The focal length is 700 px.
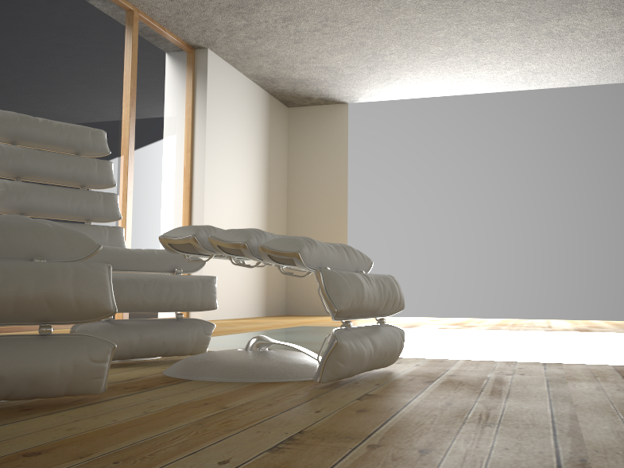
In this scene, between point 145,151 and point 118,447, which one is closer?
point 118,447

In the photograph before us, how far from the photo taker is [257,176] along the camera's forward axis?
745cm

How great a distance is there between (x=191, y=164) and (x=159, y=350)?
409cm

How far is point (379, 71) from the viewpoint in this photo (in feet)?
22.8

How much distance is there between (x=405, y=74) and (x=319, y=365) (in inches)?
224

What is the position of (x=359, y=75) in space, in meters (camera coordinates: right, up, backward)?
(0.48, 1.60, -7.12)

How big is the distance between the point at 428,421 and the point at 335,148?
6.96 metres

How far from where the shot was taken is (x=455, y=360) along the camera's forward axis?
101 inches

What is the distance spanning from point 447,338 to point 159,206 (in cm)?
288

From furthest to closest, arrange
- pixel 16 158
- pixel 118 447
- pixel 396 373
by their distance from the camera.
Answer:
pixel 16 158
pixel 396 373
pixel 118 447

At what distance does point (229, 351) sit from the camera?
6.94ft

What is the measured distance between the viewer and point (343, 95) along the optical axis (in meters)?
7.84

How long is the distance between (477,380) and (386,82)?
18.8 feet

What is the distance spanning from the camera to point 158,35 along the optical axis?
19.2ft

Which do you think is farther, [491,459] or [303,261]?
[303,261]

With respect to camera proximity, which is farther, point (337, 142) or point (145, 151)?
point (337, 142)

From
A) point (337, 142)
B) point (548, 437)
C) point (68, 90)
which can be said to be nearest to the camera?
point (548, 437)

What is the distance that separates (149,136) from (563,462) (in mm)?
5097

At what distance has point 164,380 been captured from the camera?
75.0 inches

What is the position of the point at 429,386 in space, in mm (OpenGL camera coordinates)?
(305, -396, -1825)

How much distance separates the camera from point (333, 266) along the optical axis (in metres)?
2.02

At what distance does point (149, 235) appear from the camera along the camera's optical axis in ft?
18.6

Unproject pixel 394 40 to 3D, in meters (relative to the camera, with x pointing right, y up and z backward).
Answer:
(0.72, 1.69, -6.11)
